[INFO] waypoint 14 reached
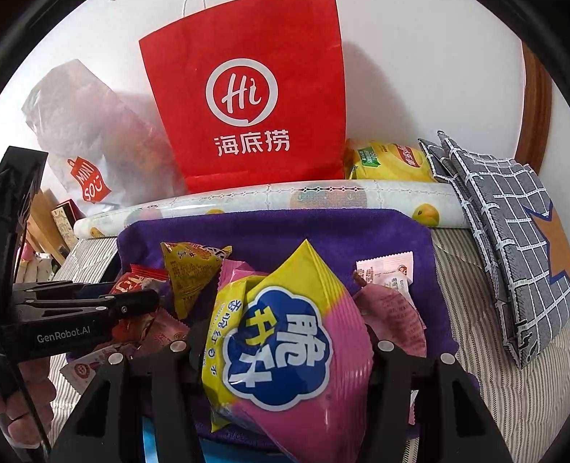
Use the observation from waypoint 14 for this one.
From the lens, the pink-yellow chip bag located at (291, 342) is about 67 millimeters away.
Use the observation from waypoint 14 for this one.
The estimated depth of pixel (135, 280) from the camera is 152 millimeters.
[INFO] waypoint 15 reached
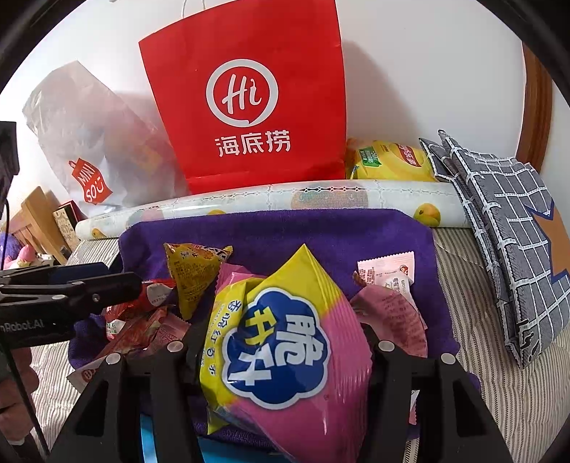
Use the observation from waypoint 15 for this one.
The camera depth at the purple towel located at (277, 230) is 237 millimeters.
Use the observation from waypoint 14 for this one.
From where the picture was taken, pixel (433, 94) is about 264 millimeters away.
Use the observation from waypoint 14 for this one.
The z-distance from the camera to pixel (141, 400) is 55 millimeters.
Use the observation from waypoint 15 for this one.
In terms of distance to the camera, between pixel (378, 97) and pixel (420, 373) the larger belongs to pixel (378, 97).
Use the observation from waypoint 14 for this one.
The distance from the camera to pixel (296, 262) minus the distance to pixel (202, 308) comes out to -95 millimeters.
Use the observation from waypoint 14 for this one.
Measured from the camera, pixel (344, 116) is 215 millimeters away.
